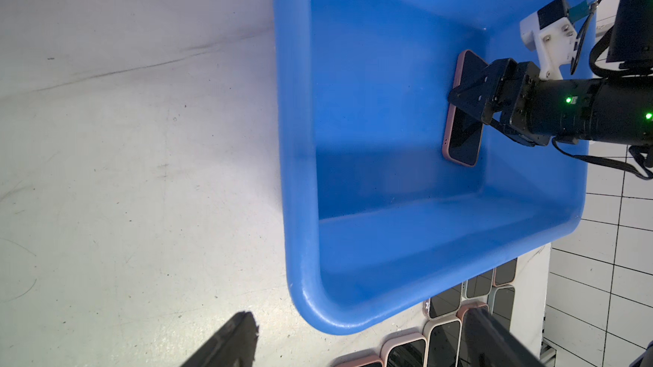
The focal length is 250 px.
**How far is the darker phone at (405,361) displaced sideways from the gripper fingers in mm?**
74 millimetres to the right

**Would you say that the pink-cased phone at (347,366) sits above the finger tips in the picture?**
no

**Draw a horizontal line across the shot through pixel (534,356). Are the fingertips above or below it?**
above

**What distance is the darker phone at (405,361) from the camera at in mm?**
347 millimetres

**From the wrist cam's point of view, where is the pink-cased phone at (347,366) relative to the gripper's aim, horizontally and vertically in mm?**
4 millimetres to the left; 231 millimetres down

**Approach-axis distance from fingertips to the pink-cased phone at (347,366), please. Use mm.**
107 millimetres

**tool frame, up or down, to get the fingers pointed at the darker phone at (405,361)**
down

